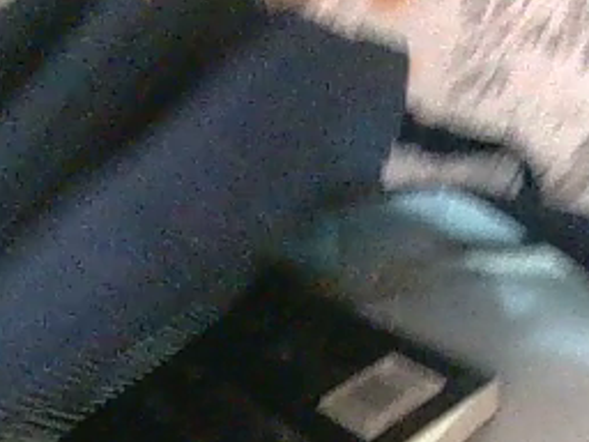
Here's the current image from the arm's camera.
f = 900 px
(1) Is the surface at <445, 74> less than 30 cm away from where the picture was taken?
[1] No
[2] Yes
Solution: [1]
(2) I need the actual distance from the surface at <435, 150> to the surface at <445, 74>, not the on-screen one.
[1] 10.1 cm
[2] 16.6 cm
[3] 6.1 cm
[4] 3.7 cm
Solution: [3]
(3) What is the distance between the surface at <495, 100> and the surface at <452, 14>, measured point to point?
[1] 7.4 cm
[2] 4.4 cm
[3] 2.6 cm
Solution: [1]
(4) Distance from the surface at <511, 24> to the surface at <530, 88>?
[1] 4.7 cm
[2] 7.6 cm
Solution: [1]
(5) Please tell me the depth of the surface at <452, 14> as seen from the camera.
[1] 49.5 cm
[2] 99.7 cm
Solution: [1]
(6) How far away from the viewer does the surface at <511, 24> sit?
[1] 152.1 cm
[2] 84.0 cm
[3] 46.4 cm
[4] 25.6 cm
Solution: [3]
(7) I'd like the distance from the camera to the surface at <435, 150>.
[1] 43.2 cm
[2] 61.7 cm
Solution: [1]
